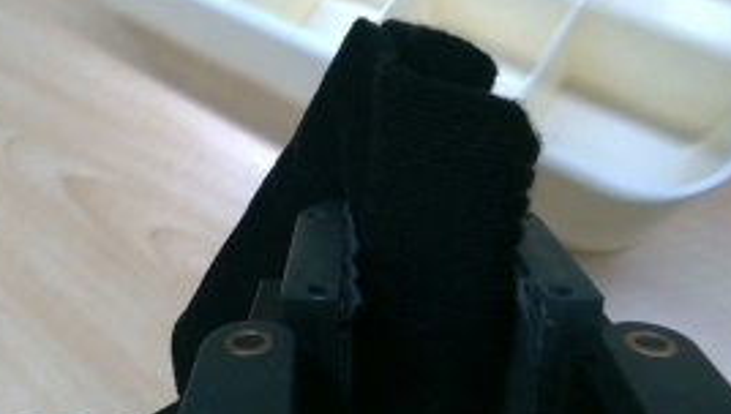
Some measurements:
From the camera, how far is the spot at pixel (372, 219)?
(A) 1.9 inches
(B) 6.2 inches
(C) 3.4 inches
(C)
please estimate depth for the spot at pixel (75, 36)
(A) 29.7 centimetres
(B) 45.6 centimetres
(A)
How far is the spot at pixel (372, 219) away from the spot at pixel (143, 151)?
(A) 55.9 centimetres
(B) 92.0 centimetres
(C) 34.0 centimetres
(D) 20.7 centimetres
(D)
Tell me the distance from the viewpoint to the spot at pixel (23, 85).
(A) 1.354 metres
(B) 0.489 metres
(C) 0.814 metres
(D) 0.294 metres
(D)
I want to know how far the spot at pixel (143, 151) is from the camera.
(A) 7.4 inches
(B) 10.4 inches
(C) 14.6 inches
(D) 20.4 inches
(B)
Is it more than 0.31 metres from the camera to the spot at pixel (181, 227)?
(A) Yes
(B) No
(B)
